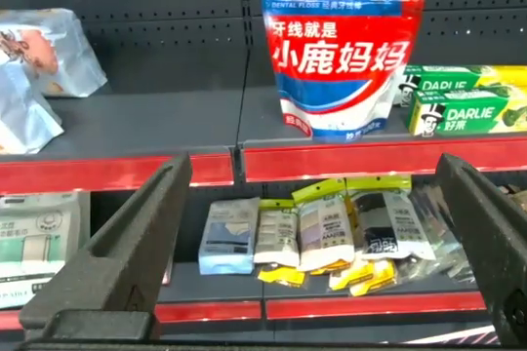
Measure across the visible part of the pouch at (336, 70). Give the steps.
Actual size ≈ 13.3 cm
Endpoints: (274, 70), (403, 70)
Size in the image = 403 − 274 = 129 px
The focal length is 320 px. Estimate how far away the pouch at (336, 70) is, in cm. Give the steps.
Distance from the camera = focal length × actual size ÷ size in the image = 320 × 13.3 ÷ 129 = 33.0 cm
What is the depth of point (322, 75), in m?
0.32
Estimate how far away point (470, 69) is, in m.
0.40
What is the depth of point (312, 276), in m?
0.71
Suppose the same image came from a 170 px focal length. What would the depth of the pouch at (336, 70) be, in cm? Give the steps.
Distance from the camera = focal length × actual size ÷ size in the image = 170 × 13.3 ÷ 129 = 17.5 cm
